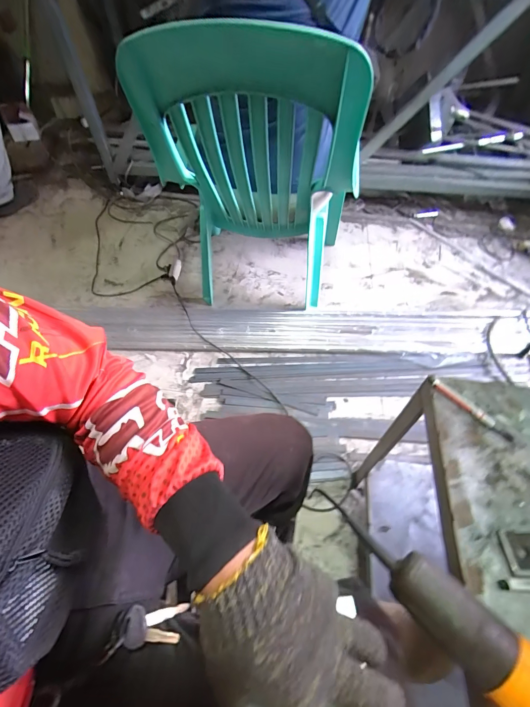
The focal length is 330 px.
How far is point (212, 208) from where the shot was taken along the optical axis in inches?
42.96

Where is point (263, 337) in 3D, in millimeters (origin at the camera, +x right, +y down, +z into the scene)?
(-5, -62, 1238)

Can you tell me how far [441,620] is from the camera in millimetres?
306

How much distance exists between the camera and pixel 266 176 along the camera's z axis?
95.3 centimetres

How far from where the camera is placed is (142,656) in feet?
1.016

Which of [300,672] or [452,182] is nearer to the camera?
[300,672]

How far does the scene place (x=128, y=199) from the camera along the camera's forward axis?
1.765 m

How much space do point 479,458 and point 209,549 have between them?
39.5cm

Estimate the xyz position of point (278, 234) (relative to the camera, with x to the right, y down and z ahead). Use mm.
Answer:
(51, -434, 1197)

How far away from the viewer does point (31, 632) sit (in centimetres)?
22.0

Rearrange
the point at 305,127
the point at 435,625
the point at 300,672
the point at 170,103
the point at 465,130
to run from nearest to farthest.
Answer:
the point at 300,672, the point at 435,625, the point at 170,103, the point at 305,127, the point at 465,130

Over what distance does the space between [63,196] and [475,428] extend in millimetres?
2099

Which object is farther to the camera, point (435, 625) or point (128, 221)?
point (128, 221)

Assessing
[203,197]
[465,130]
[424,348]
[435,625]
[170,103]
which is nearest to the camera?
[435,625]

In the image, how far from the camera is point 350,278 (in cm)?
145.0

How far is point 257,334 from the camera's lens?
1.248 m

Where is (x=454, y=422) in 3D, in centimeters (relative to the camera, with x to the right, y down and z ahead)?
(27.3, 10.0, 47.4)

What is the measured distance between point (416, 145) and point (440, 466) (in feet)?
5.975

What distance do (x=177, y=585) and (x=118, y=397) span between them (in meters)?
0.324

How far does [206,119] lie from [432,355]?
3.273 ft

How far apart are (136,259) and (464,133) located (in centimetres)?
192.1

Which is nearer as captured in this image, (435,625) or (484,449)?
(435,625)

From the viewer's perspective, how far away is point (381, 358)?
1.178 m
